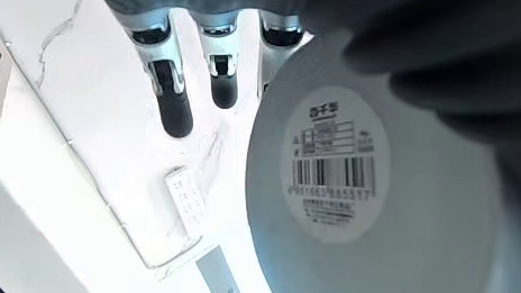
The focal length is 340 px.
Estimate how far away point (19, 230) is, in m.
0.186
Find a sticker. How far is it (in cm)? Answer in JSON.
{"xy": [335, 157], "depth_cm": 8.7}
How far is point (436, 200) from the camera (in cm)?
6.8
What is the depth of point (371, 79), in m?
0.073
